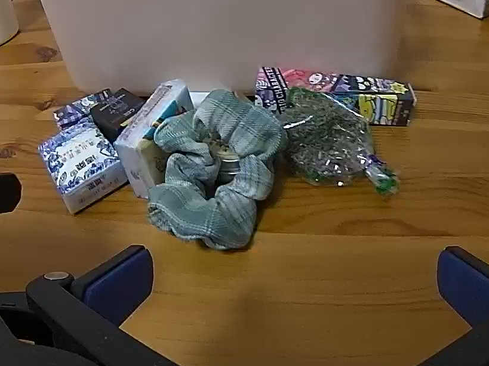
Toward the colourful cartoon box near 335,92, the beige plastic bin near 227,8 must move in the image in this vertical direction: down.
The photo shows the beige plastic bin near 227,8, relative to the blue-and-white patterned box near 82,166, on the right.
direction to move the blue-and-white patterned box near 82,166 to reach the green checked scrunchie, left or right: right
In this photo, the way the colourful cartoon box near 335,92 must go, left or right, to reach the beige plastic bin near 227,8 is left.
